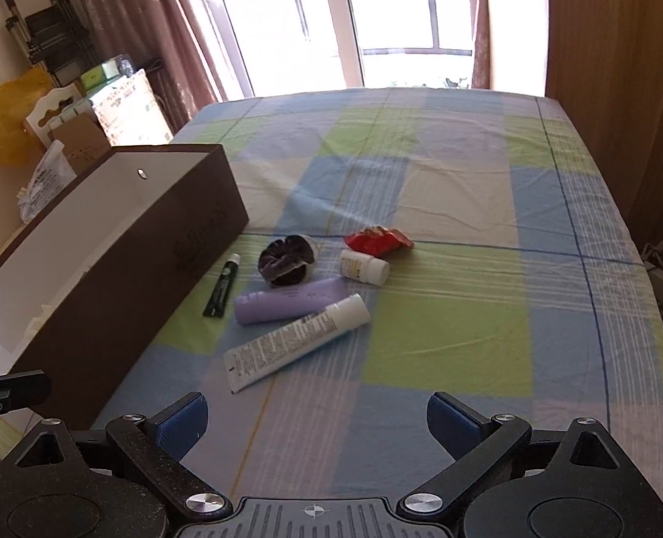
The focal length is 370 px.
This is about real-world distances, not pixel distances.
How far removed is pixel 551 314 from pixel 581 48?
60.3cm

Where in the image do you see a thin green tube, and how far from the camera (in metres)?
(222, 291), 0.395 metres

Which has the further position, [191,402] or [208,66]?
[208,66]

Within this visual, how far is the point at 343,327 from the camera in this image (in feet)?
1.069

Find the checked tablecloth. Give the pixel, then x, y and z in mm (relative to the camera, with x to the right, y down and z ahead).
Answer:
(459, 210), at (156, -73, 434)

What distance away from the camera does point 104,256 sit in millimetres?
295

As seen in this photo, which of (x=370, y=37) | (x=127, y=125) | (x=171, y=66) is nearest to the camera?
(x=127, y=125)

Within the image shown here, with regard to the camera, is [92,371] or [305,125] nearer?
[92,371]

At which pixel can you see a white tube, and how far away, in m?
(297,343), 0.322 m

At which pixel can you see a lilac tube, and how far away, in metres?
(290, 301), 0.356 metres

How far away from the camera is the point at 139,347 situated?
1.176ft

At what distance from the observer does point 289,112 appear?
27.82 inches

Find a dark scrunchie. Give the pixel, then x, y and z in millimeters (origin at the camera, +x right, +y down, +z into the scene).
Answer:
(287, 259), at (-43, -10, 369)

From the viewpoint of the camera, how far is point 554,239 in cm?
37.9

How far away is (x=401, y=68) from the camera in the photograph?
2.723 metres

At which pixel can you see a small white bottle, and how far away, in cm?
[364,267], 36.6 cm

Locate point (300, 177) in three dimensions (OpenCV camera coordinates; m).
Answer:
(-0.045, -0.135, 0.537)

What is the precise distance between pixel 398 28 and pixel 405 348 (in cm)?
323.3

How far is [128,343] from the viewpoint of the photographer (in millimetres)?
341

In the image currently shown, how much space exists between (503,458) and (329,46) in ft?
6.709

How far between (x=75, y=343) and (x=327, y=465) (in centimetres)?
25.1

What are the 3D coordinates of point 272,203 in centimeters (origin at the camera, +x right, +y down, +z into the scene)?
(-8.1, -9.1, 50.4)

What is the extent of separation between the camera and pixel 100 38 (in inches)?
58.58
